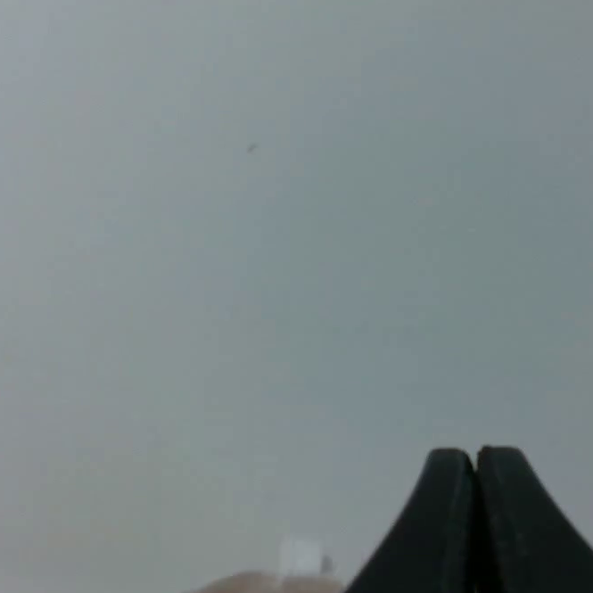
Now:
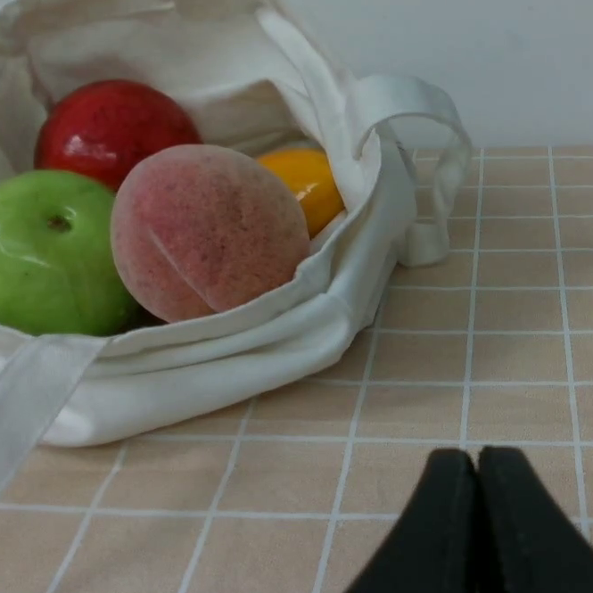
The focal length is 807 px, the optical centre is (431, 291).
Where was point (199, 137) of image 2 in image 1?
out of view
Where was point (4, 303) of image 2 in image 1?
out of view
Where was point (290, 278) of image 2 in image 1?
out of view
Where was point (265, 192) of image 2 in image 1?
out of view
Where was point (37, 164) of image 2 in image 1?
out of view
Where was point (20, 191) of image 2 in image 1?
out of view
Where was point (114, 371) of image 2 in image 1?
out of view
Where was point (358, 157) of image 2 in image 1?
out of view
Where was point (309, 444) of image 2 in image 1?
out of view
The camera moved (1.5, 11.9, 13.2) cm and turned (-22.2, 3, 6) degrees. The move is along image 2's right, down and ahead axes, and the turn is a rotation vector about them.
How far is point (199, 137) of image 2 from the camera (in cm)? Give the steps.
Same point in image 1: out of view, so can't triangulate
Estimated depth ~ 42.5 cm
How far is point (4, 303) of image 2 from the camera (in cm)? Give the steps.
Same point in image 1: out of view, so can't triangulate
Estimated depth ~ 33.2 cm
